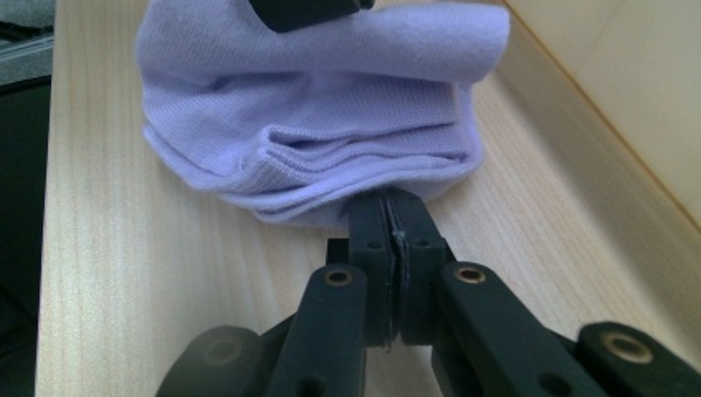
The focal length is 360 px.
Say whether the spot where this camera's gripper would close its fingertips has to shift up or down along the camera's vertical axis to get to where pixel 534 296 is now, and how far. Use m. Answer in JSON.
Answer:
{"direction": "down", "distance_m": 0.020}

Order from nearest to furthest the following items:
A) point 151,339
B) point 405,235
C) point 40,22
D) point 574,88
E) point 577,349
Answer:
point 577,349
point 405,235
point 151,339
point 574,88
point 40,22

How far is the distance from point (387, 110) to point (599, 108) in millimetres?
89

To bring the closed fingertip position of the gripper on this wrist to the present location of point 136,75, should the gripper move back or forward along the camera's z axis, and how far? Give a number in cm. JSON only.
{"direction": "forward", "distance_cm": 3.7}

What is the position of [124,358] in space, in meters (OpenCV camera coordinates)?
(-0.064, 0.045, 0.102)

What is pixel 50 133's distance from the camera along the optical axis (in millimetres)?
137

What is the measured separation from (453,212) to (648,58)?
72 mm

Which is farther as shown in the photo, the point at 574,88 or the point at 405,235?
the point at 574,88

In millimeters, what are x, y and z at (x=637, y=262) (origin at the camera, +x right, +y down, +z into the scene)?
(88, 19, 108)

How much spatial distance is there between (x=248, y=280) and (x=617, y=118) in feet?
0.443

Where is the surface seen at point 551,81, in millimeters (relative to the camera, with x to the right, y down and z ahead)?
(80, -46, 140)

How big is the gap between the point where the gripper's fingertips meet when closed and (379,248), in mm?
40

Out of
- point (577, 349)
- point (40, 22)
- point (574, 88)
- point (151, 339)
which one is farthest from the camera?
point (40, 22)

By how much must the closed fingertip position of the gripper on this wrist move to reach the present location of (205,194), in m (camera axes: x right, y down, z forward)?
(-0.059, -0.010, 0.012)

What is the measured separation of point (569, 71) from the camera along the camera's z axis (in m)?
0.137

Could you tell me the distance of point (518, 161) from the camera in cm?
12.5

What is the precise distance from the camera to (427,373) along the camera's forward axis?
0.097 meters

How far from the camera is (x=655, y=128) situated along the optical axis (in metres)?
0.111

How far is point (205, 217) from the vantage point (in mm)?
120

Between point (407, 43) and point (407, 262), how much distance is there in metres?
0.051

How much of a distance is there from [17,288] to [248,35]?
0.772ft

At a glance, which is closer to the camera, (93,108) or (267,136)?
(267,136)

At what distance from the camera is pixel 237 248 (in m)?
0.115

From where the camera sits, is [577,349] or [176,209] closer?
[577,349]

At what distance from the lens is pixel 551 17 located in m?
0.136

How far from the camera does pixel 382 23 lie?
0.074 meters
